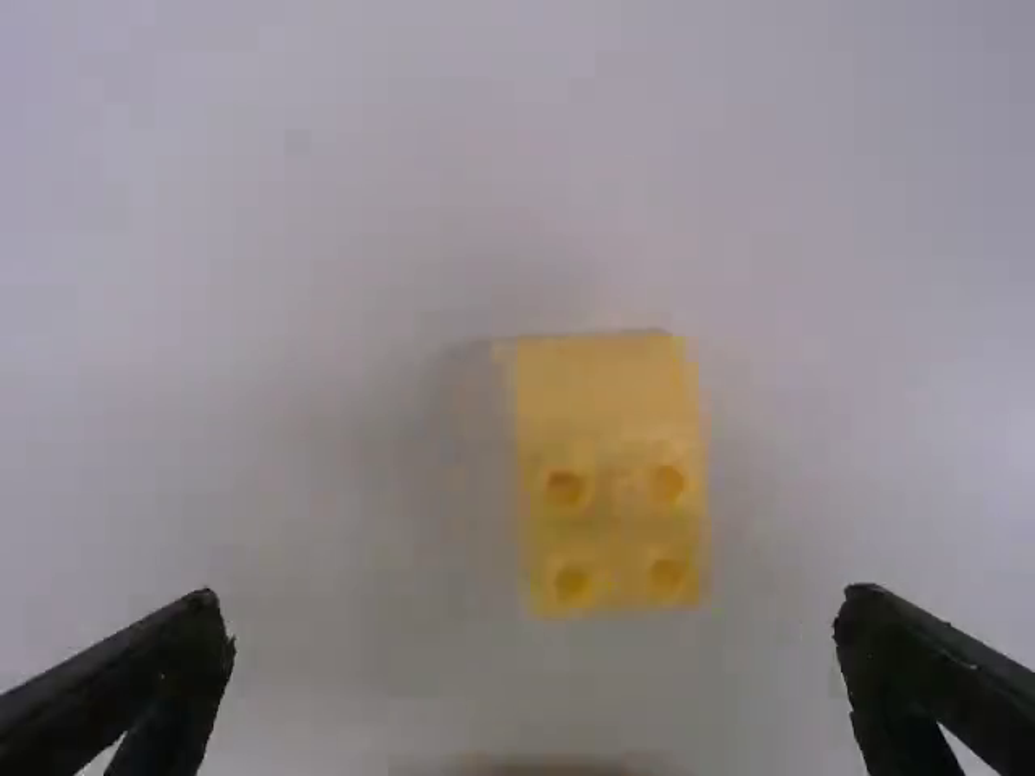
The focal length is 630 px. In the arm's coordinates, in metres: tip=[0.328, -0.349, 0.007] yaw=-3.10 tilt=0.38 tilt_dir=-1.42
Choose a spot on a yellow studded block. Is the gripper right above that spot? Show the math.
Yellow studded block: at (610, 484)
Where the gripper would land: (538, 583)
Gap right in the image ~ 0.012 m
Gap up in the image ~ 0.018 m
Image right, in the arm's axes = (cos(yaw), sin(yaw)) = (cos(-3.10), sin(-3.10)) = (-0.999, -0.042)
Image up, in the arm's axes = (-sin(yaw), cos(yaw)) = (0.042, -0.999)
Move = gap right * image right + gap up * image up = 0.012 * (-0.999, -0.042) + 0.018 * (0.042, -0.999) = (-0.011, -0.018) m
Goal = tip + move = (0.328, -0.349) + (-0.011, -0.018) = (0.317, -0.367) m
Length of the move = sqrt((-0.011)**2 + (-0.018)**2) = 0.021 m
Lined up (within 0.02 m)? 0.021 >= 0.02, so no
